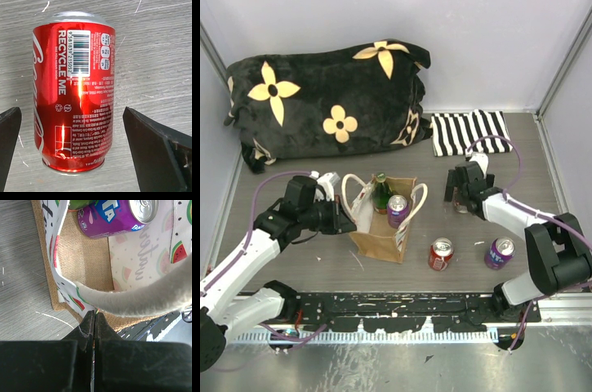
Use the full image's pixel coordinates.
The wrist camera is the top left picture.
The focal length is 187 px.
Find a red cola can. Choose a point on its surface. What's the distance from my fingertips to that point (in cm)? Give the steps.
Where the fingertips would meet: at (71, 112), depth ~ 14.9 cm
Red cola can: at (74, 102), depth ~ 11.8 cm
Ahead = object depth - fingertip depth = 11.8 - 14.9 = -3.1 cm
Right of the fingertips ~ 0.2 cm
Down from the fingertips ~ -1.0 cm
Total distance = sqrt(ahead**2 + right**2 + down**2) = sqrt((-3.1)**2 + 0.2**2 + (-1.0)**2) = 3.3 cm
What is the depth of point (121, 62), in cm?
18.5
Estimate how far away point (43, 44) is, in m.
0.12
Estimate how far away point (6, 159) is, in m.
0.12
